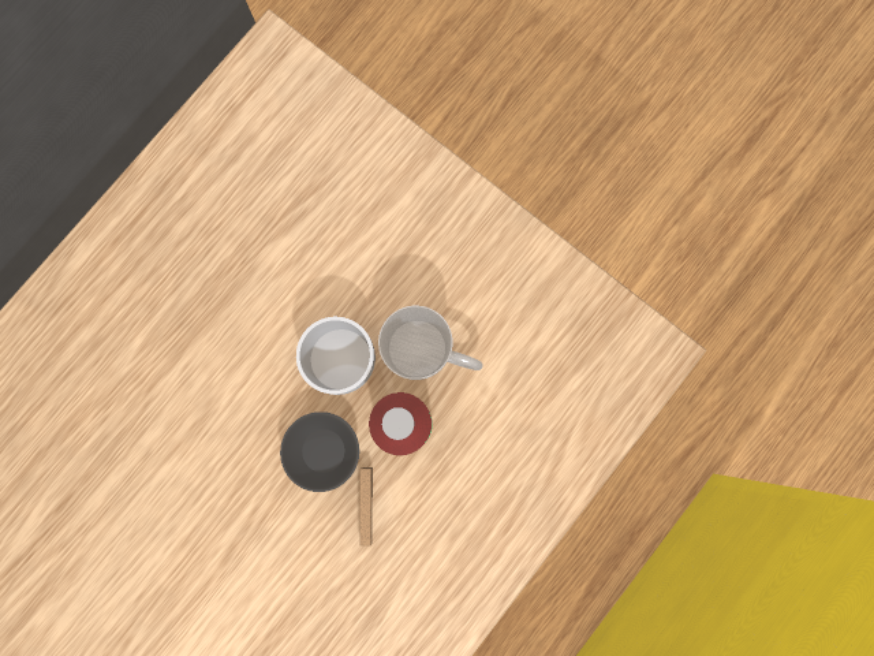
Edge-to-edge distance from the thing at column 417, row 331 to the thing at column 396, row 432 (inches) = 0.6
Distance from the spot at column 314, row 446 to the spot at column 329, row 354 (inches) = 4.1
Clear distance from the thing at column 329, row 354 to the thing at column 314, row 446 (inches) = 0.8
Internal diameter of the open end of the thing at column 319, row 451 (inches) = 3.2
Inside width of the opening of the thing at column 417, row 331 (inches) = 3.0
